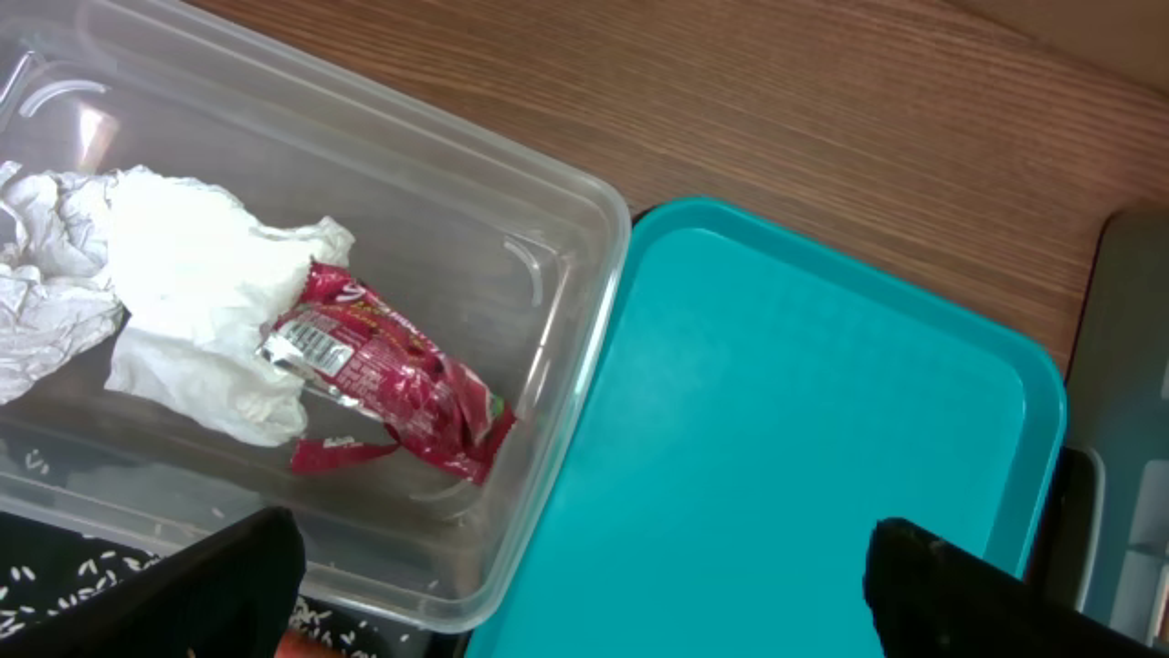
the red wrapper at pixel (342, 339) grasp width = 41mm.
the red wrapper at pixel (342, 339) longest dimension = 120mm.
the red wrapper at pixel (342, 339) z-depth = 251mm.
